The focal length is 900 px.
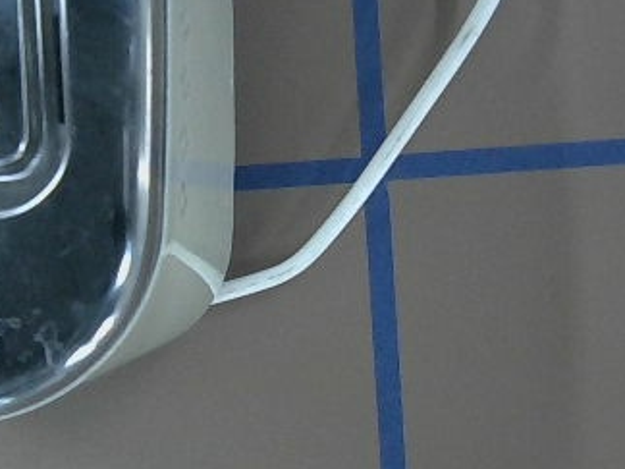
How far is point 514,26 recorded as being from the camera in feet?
1.159

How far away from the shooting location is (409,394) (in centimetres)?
34.9

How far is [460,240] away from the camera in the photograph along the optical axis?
0.351m

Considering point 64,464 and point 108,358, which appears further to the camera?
point 64,464

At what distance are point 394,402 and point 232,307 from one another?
0.074m

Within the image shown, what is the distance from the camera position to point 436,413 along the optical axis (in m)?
0.348

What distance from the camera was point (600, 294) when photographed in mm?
350

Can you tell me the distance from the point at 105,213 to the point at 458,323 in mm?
206

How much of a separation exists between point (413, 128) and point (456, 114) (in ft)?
0.065

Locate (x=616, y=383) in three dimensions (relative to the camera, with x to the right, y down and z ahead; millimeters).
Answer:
(118, 58, 349)

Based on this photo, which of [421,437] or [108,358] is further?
[421,437]

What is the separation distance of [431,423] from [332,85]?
137mm

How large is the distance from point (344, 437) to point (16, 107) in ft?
0.710

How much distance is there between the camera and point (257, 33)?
354 millimetres

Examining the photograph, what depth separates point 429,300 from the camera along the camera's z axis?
35.0 cm

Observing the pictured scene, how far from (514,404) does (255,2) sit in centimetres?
18.6

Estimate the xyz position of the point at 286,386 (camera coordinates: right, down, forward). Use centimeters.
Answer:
(-1.0, 6.0, 34.9)

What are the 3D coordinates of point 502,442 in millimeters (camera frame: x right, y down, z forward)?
(74, 82, 348)

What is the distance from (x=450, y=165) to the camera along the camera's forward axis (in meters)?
0.351

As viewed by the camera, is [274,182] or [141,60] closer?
[141,60]

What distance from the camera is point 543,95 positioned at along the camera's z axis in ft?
1.156
